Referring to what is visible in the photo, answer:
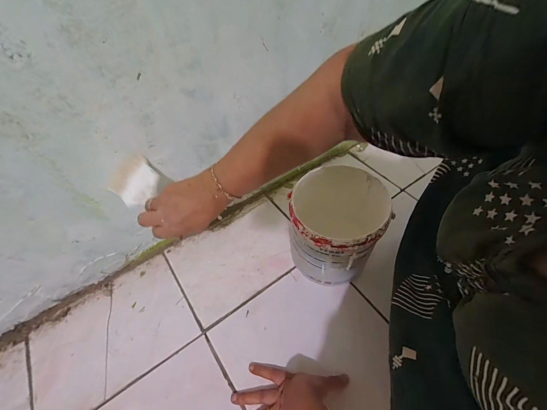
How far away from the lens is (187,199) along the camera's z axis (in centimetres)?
38.1

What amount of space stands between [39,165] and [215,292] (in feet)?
1.246

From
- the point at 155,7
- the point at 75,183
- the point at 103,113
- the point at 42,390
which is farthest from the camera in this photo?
the point at 42,390

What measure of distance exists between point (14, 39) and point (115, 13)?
11.3 centimetres

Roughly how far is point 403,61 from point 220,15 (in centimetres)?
31.4

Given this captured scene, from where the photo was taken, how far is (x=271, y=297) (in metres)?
0.570

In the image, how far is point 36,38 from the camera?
313 millimetres

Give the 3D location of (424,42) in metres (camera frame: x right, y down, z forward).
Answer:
(0.111, -0.119, 0.198)

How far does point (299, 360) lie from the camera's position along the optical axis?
0.494 meters

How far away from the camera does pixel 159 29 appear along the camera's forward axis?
373mm

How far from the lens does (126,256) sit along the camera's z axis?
61.3cm

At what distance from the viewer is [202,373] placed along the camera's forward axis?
1.604ft

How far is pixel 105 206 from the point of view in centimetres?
50.1

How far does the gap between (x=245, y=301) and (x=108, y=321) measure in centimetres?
28.7

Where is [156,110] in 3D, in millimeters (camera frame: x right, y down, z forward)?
(-193, -155, 444)

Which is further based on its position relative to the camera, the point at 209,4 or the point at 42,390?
the point at 42,390

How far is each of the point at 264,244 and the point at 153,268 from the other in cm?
26.3

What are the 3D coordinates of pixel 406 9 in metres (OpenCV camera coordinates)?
(0.298, -0.439, 0.606)

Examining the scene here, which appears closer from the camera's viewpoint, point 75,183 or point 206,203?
point 206,203

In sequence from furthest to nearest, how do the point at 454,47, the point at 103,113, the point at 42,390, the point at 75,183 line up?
the point at 42,390, the point at 75,183, the point at 103,113, the point at 454,47

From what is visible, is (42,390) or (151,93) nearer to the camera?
(151,93)

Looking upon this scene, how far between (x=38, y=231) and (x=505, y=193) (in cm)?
63.9

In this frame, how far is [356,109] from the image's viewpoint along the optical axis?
0.868 ft
